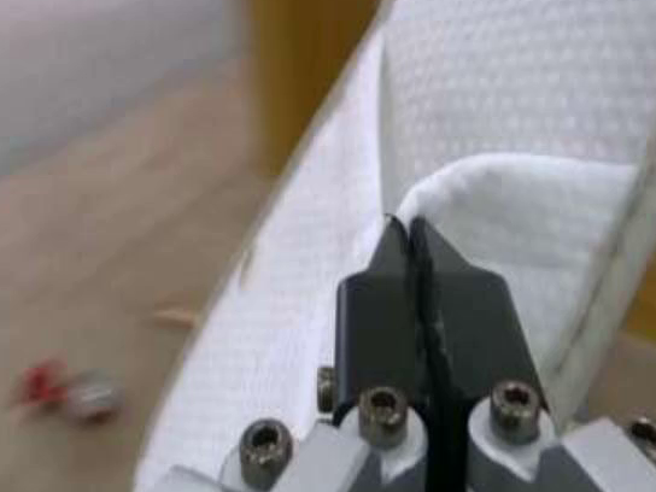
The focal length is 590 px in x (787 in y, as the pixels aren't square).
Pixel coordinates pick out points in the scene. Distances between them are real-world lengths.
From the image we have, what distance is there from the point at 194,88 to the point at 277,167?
1.930 ft

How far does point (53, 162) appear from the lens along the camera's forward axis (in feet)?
4.54

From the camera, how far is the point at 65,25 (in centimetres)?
228.5

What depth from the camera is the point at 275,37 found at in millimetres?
1070

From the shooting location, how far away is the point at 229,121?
1396mm

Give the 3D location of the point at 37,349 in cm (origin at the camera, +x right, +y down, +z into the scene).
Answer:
(-43.6, 11.7, 88.6)

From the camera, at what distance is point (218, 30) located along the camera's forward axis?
1.95 m

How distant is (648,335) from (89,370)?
0.75 m

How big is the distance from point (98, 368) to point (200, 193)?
0.40 m

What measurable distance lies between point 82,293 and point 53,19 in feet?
5.78

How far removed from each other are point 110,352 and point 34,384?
0.409ft

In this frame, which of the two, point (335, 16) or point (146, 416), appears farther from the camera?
point (335, 16)

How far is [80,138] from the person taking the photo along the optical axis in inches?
57.75

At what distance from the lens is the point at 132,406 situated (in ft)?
2.52

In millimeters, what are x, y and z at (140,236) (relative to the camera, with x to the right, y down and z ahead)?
(-343, -12, 1077)

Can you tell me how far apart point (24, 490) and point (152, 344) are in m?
0.22

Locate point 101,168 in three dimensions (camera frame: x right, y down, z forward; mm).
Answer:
(-505, -130, 1320)

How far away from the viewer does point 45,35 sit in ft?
7.32

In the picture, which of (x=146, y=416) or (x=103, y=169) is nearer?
(x=146, y=416)

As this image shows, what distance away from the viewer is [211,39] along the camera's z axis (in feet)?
6.22
